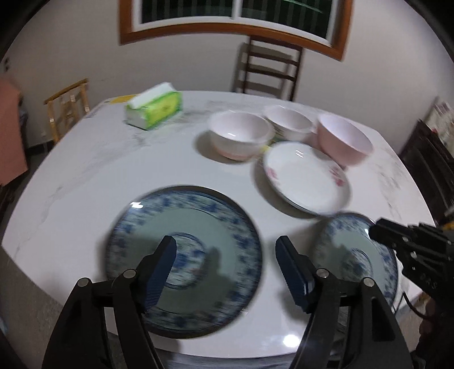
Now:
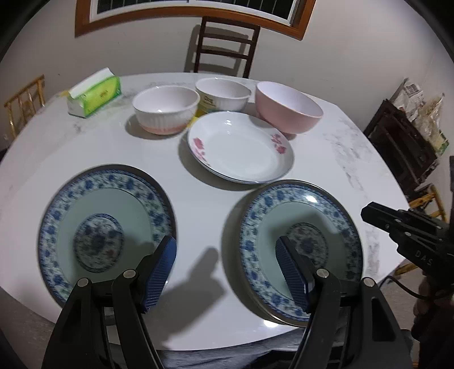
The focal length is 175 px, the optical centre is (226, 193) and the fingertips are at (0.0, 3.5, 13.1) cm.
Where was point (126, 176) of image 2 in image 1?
[209, 199]
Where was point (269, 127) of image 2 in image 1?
[329, 159]
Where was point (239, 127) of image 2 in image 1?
[305, 159]
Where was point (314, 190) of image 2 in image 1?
[365, 221]
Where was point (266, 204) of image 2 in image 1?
[330, 233]
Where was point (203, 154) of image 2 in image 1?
[278, 184]
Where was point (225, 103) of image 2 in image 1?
[291, 133]
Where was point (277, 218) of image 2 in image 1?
[337, 245]
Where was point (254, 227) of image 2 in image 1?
[321, 252]
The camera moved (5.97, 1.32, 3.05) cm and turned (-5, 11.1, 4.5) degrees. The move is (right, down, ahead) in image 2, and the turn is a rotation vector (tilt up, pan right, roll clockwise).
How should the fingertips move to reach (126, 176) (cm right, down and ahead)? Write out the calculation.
In image 1: (209, 199)
Lens distortion: too large to triangulate
Depth by eye ≈ 19.9 cm
Right of the camera ≈ -12.9 cm
Down from the camera ≈ -2.2 cm
Offset = (right, down, depth) - fingertips = (-12.9, -2.2, 19.9) - (0.0, 3.5, 13.1) = (-12.9, -5.7, 6.8) cm
Would the fingertips close on that exact spot? no
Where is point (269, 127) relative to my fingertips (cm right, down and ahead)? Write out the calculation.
In image 1: (329, 159)
Lens distortion: too large to triangulate
Depth by eye ≈ 30.2 cm
Right of the camera ≈ 8.1 cm
Down from the camera ≈ -12.3 cm
Offset = (right, down, depth) - fingertips = (8.1, -12.3, 30.2) - (0.0, 3.5, 13.1) = (8.1, -15.8, 17.1) cm
Would the fingertips close on that exact spot? no
